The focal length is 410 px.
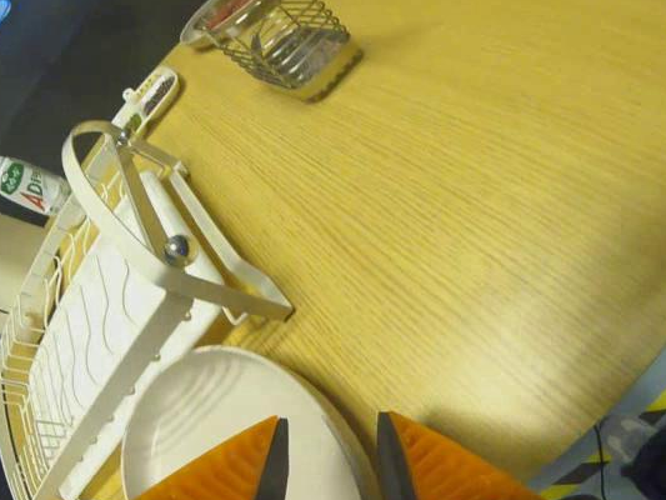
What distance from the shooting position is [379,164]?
22.6cm

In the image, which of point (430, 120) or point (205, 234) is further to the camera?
point (205, 234)

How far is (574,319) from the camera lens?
0.133 m

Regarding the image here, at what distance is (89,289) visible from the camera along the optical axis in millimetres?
399

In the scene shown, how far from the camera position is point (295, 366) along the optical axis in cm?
20.1

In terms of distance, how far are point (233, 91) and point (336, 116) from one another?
0.191 metres

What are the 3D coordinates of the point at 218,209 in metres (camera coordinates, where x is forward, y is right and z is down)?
(0.307, -0.089, -0.036)

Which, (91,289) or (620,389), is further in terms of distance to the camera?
(91,289)

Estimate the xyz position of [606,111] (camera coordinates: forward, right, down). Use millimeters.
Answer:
(154, 131, -77)

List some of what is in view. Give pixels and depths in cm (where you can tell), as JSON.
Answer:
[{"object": "dish rack", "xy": [90, 333], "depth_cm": 36.2}, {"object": "wooden table", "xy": [495, 171], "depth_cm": 18.0}, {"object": "wire basket", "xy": [285, 45]}, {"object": "small bottle", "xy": [21, 184], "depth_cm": 42.0}, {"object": "white plate", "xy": [204, 421], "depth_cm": 21.4}]

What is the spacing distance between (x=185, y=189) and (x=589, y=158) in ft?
0.939

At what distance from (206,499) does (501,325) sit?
4.95 inches

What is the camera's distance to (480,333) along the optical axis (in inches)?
6.04

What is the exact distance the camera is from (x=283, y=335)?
214mm

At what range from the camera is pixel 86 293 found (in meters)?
0.400

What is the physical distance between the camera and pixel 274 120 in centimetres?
31.6

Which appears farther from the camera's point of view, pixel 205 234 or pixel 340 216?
pixel 205 234

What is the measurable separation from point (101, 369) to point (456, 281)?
12.71 inches
